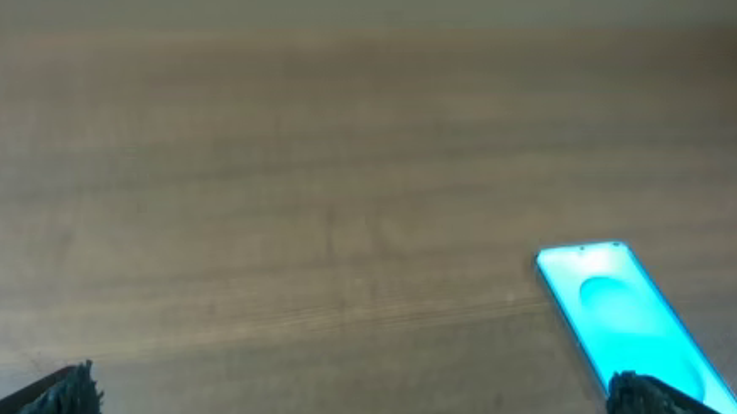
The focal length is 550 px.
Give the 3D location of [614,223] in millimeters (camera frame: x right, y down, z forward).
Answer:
(181, 12, 404)

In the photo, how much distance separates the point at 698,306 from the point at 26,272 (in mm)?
421

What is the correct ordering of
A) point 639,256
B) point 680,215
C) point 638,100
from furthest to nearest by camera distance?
point 638,100 → point 680,215 → point 639,256

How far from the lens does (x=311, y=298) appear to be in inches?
13.03

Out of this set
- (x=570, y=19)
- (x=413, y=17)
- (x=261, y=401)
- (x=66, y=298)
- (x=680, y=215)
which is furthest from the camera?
(x=570, y=19)

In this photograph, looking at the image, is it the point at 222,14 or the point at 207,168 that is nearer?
the point at 207,168

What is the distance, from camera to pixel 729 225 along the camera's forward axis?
0.416 metres

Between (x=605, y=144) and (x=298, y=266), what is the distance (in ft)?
0.983

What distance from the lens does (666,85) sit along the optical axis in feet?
1.875

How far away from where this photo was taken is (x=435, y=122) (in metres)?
0.479

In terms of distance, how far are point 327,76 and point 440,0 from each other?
179 millimetres

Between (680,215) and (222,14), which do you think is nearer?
(680,215)

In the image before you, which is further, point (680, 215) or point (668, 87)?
point (668, 87)

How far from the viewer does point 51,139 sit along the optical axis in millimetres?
416

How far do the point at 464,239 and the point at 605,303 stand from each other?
98 millimetres

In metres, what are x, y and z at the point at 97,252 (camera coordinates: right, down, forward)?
(-0.170, 0.029, 0.341)

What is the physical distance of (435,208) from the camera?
0.398m

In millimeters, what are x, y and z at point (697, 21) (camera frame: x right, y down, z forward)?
(421, -238, 697)

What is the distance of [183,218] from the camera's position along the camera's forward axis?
0.368 meters

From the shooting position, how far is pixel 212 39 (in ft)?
1.809

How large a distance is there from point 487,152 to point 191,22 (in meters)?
0.335

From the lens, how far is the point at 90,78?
1.578ft

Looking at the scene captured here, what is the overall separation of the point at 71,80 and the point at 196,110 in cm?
12.0
